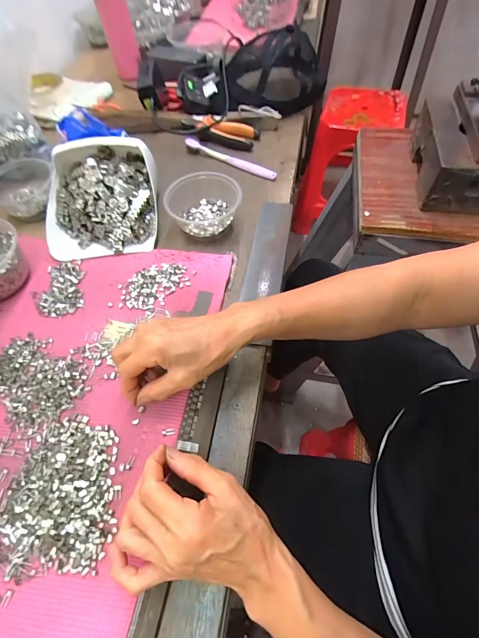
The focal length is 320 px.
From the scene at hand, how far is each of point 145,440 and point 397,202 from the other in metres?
0.533

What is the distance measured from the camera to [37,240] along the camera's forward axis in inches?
18.77

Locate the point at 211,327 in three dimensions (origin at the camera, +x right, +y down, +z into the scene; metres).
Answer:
(-0.026, 0.008, 0.294)

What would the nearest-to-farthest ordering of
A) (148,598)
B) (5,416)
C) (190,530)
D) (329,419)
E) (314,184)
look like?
(190,530)
(148,598)
(5,416)
(329,419)
(314,184)

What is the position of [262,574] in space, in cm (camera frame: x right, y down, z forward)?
(1.7, 18.8, 23.4)

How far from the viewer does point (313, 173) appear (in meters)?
1.235

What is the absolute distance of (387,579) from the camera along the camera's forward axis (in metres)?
0.362

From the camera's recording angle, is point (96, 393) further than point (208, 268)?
No

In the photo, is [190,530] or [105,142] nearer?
[190,530]

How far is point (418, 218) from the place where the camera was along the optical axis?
519mm

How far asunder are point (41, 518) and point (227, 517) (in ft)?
0.566

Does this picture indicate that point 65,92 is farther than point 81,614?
Yes

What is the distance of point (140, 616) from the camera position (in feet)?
0.802

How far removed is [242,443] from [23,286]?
354 mm

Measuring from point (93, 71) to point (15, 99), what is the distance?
0.434m

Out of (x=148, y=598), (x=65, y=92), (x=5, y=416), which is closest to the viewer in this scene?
(x=148, y=598)

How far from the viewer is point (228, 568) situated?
9.07 inches

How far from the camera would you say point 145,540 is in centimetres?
23.9

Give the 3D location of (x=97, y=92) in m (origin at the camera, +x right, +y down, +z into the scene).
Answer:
(-0.307, -0.491, 0.702)

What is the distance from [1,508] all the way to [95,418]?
0.346 feet

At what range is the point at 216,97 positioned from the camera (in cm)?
63.2

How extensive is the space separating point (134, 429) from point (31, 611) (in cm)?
15.3

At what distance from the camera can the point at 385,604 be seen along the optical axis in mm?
362
